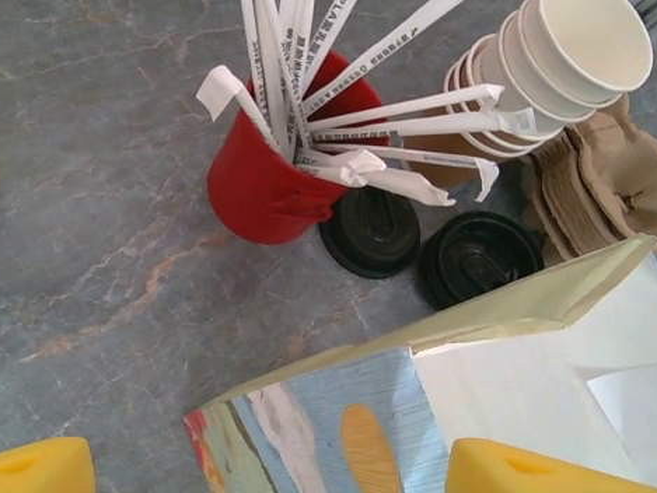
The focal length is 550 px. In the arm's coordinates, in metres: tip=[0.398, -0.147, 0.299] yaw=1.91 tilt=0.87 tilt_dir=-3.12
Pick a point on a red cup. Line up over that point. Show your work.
Red cup: at (266, 200)
Spot straight below the gripper: (120, 464)
Gap right in the image ≈ 0.072 m
Gap up in the image ≈ 0.160 m
Image right, in the arm's axes = (cos(yaw), sin(yaw)) = (cos(1.91), sin(1.91)) = (-0.333, 0.943)
Image up, in the arm's axes = (-sin(yaw), cos(yaw)) = (-0.943, -0.333)
Move = gap right × image right + gap up × image up = 0.072 × (-0.333, 0.943) + 0.160 × (-0.943, -0.333) = (-0.175, 0.015) m
Goal = tip + move = (0.398, -0.147) + (-0.175, 0.015) = (0.223, -0.132) m
Distance to move = √((-0.175)² + 0.015²) = 0.176 m
Lined up already (within 0.02 m)? 0.176 ≥ 0.02, so no
